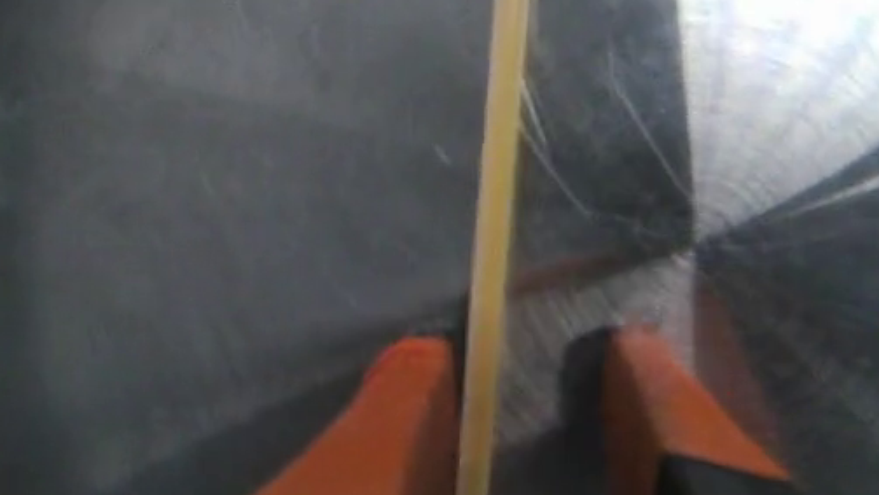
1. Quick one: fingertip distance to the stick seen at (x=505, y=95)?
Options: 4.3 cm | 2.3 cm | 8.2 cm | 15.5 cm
4.3 cm
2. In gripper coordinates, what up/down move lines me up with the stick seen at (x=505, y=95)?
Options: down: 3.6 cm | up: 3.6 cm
up: 3.6 cm
